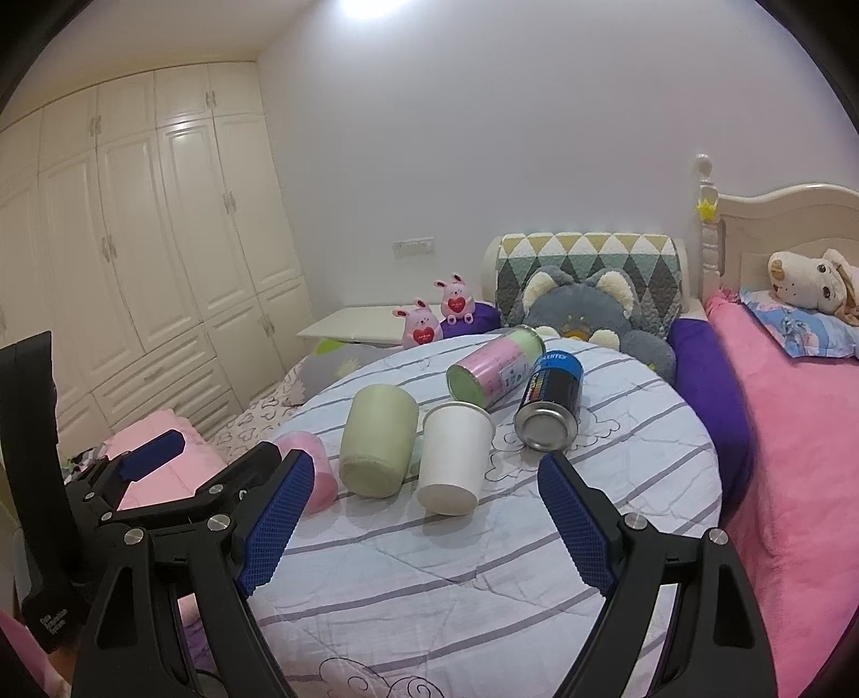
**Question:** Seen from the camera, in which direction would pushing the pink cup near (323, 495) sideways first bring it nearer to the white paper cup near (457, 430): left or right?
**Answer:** right

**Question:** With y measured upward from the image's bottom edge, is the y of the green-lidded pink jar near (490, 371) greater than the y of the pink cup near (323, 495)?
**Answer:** yes

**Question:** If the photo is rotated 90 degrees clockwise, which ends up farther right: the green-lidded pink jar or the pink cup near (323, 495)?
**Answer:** the green-lidded pink jar

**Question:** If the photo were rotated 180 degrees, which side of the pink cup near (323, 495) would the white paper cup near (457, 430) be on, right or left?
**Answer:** left

